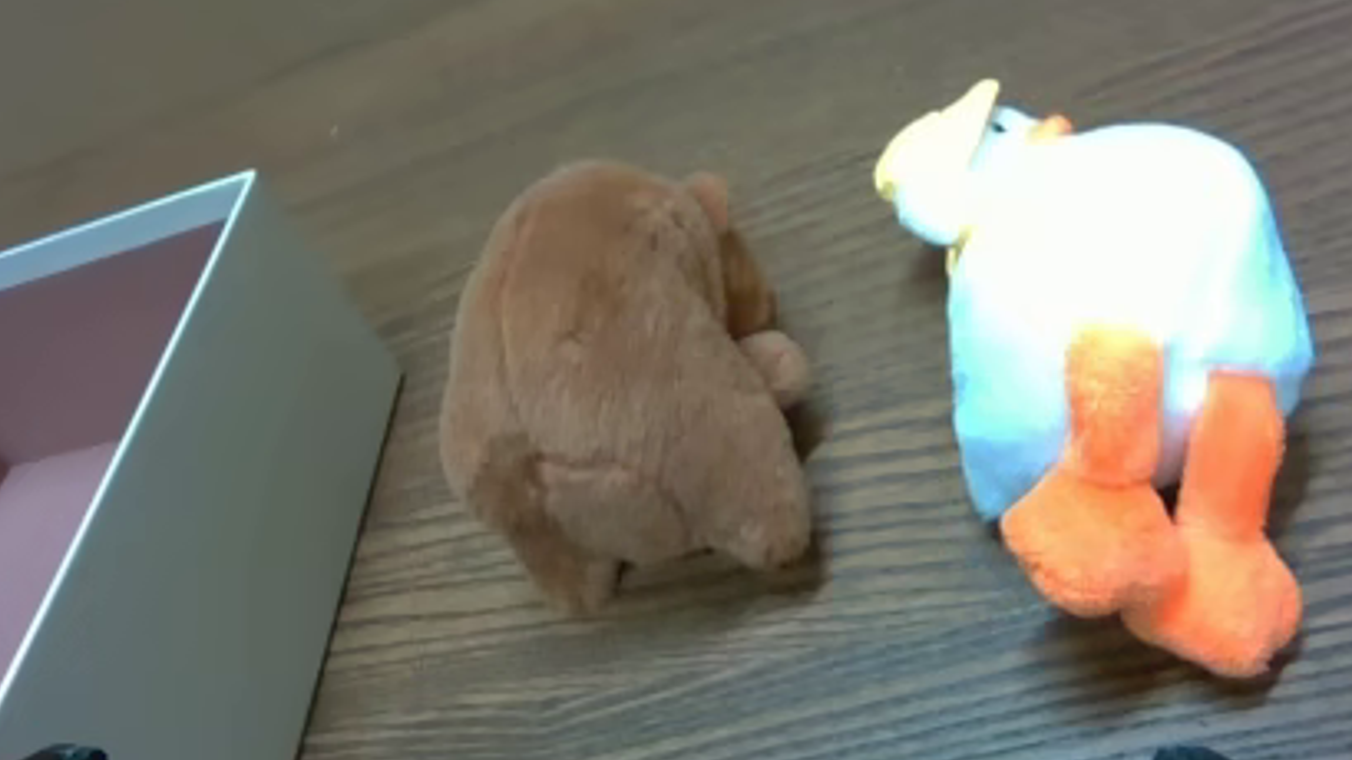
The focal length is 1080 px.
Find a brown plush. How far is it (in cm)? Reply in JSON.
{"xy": [629, 424], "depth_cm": 23.2}
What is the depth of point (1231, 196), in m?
0.208
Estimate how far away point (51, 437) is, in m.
0.423
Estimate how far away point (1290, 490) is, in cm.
23.5
